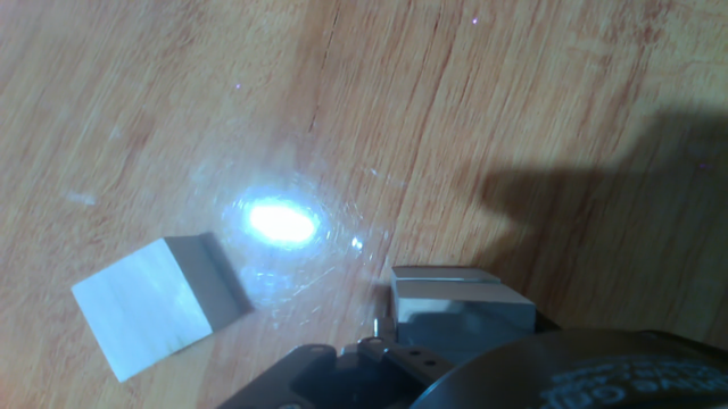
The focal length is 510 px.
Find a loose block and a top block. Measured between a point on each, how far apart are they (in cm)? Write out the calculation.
Loose block: pixel (154, 307), depth ≈ 23.8 cm
Top block: pixel (462, 301), depth ≈ 18.6 cm
Offset across the image ≈ 13.4 cm
Depth offset = 23.8 - 18.6 = 5.2 cm
Straight-line distance = √(offset across the image² + depth offset²) = √(13.4² + 5.2²) = 14.4 cm
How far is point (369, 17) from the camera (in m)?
0.288
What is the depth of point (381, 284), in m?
0.286
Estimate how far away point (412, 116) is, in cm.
28.7
